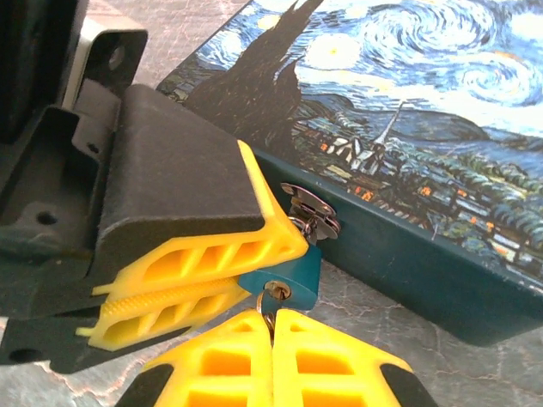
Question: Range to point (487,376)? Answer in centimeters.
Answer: 13.7 centimeters

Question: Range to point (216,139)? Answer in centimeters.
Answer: 9.7 centimeters

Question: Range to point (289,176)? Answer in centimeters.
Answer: 11.6 centimeters

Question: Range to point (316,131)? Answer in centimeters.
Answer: 12.1 centimeters

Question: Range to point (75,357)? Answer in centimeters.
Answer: 8.0 centimeters

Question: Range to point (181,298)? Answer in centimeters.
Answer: 8.6 centimeters

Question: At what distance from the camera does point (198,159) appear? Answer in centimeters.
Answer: 8.4 centimeters

